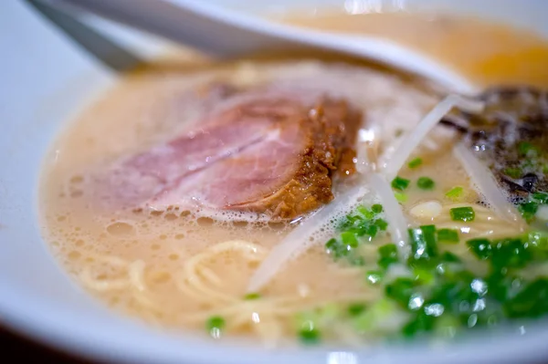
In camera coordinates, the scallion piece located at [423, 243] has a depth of 20.1 cm.
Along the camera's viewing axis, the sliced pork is 23.1 cm out.
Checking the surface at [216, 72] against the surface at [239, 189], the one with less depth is the surface at [239, 189].
